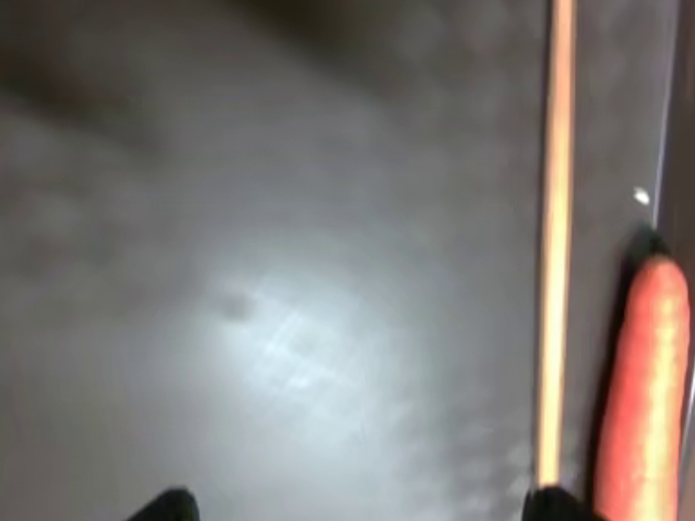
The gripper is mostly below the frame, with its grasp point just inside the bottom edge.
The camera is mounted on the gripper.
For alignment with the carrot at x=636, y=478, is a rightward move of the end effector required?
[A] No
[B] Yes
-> B
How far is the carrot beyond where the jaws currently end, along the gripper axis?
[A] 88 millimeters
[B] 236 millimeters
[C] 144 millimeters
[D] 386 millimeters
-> A
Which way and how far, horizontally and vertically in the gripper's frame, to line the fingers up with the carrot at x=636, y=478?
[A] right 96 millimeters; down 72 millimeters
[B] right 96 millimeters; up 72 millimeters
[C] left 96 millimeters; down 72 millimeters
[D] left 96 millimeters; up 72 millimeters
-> A
